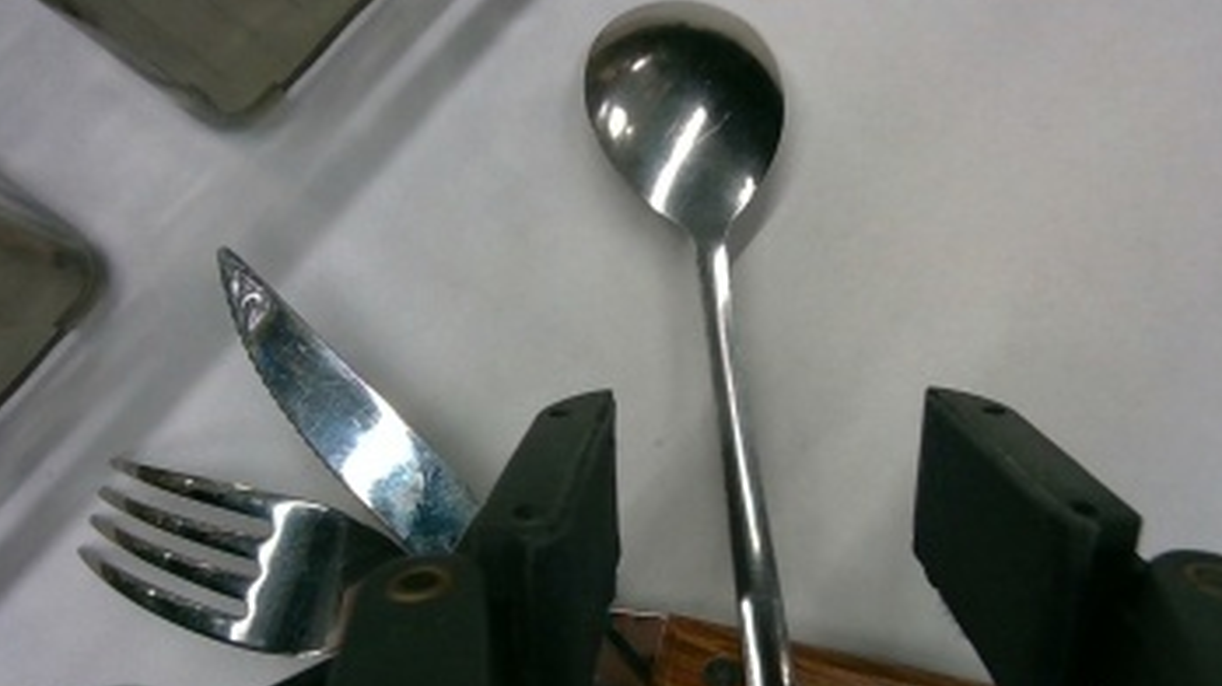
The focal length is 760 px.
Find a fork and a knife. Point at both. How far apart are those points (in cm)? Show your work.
Fork: at (229, 554), depth ≈ 12.1 cm
Knife: at (341, 411), depth ≈ 12.5 cm
Difference across the image ≈ 2.8 cm
Depth difference = 12.5 - 12.1 = 0.4 cm
Total distance = sqrt(difference across the image^2 + depth difference^2) = sqrt(2.8^2 + 0.4^2) = 2.8 cm
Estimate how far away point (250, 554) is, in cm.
12.0
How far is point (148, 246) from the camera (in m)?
0.142
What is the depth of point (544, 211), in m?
0.145
